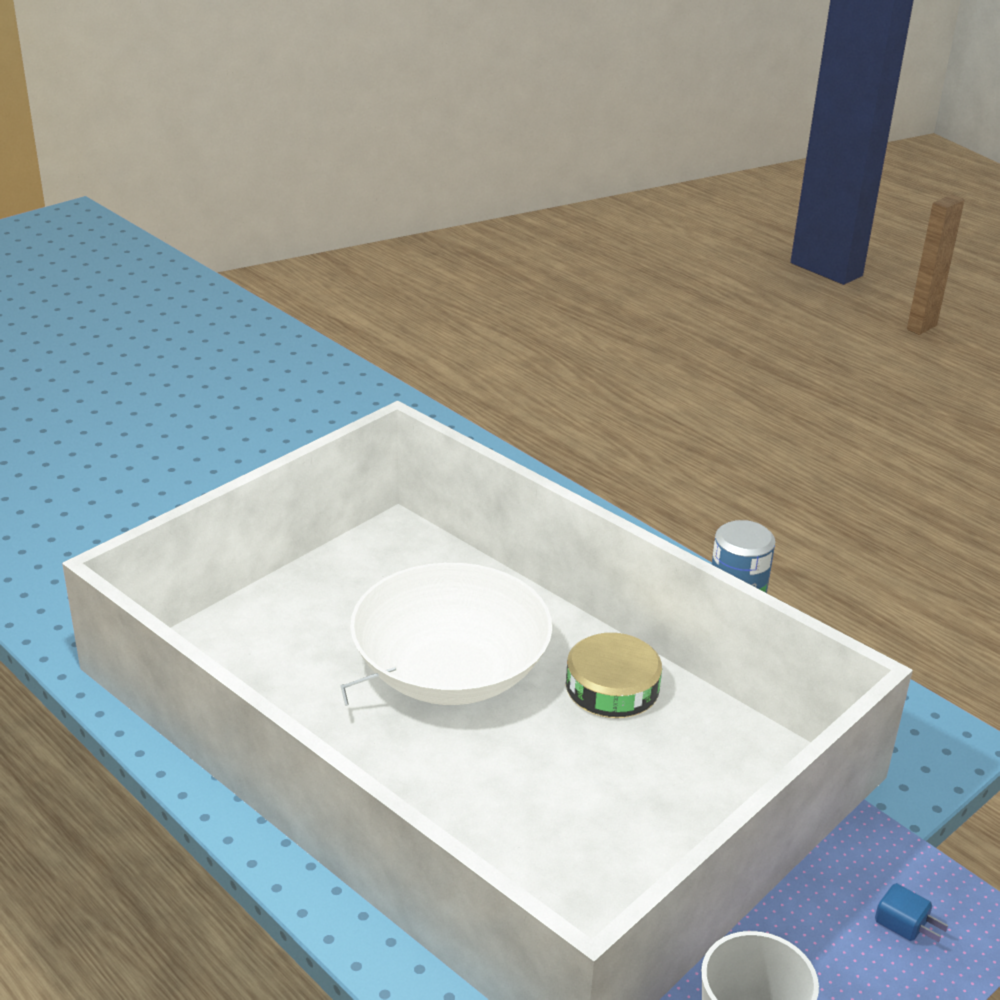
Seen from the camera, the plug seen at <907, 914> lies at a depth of 1.1 m.
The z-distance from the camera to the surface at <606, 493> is 2.7 m.
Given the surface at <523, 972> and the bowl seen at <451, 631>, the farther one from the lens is the bowl seen at <451, 631>.
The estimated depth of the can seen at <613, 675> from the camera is 1.3 m.
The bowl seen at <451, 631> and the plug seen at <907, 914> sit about 0.5 m from each other.
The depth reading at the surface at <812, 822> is 1.1 m.
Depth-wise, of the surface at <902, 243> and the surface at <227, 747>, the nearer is the surface at <227, 747>.
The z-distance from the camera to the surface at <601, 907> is 1.1 m.
